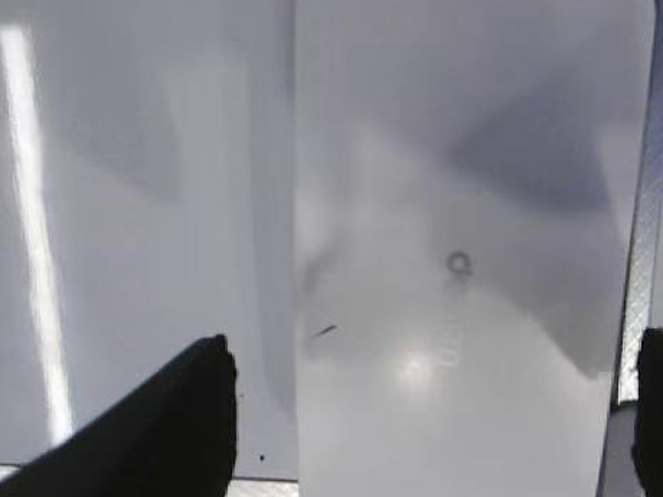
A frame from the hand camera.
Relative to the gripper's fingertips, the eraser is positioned 0.007 meters right, 0.017 meters up and 0.018 meters forward.
